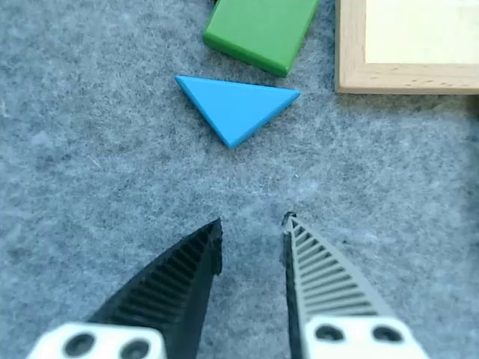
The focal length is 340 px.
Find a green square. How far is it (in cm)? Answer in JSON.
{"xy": [262, 31], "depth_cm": 12.2}
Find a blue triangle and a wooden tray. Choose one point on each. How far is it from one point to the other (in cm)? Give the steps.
Blue triangle: at (238, 108), depth ≈ 12.2 cm
Wooden tray: at (389, 78), depth ≈ 12.2 cm
Gap in the image plane ≈ 5.5 cm
Depth gap = 12.2 - 12.2 = 0.0 cm
Straight-line distance = √(gap in the image plane² + depth gap²) = √(5.5² + 0.0²) = 5.5 cm
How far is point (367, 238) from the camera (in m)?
0.126
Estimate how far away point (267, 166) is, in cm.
12.8
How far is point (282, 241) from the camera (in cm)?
12.3
